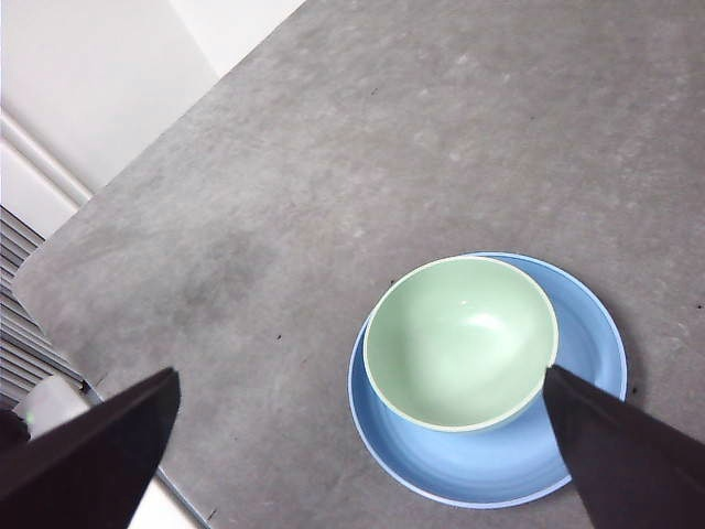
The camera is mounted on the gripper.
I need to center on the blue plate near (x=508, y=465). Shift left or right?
The answer is right.

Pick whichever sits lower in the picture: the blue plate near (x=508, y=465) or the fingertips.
The blue plate near (x=508, y=465) is lower in the picture.

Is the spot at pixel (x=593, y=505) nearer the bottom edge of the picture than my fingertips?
Yes.

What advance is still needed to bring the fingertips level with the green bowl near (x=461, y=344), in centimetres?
24.8 centimetres forward.

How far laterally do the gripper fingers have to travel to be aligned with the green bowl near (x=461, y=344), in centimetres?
Roughly 8.1 centimetres to the right for the green bowl near (x=461, y=344).

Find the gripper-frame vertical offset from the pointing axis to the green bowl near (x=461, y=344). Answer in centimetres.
For the arm to point straight at the green bowl near (x=461, y=344), its up/down shift in the gripper's frame is 13.6 centimetres down.

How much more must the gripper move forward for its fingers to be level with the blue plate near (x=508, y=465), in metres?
0.159 metres ahead.

